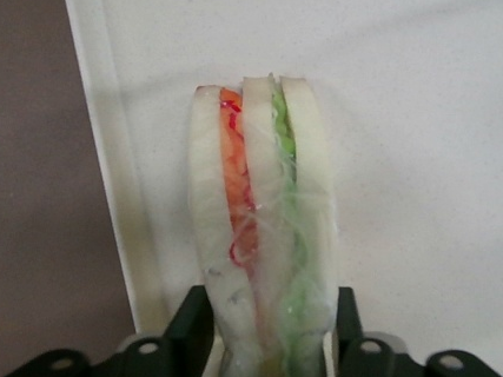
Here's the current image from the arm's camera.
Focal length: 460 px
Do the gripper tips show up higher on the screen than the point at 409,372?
yes
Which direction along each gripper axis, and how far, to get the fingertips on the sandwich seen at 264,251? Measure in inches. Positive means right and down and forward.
(-0.1, -1.1, -0.8)
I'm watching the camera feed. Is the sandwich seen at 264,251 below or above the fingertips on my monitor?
above
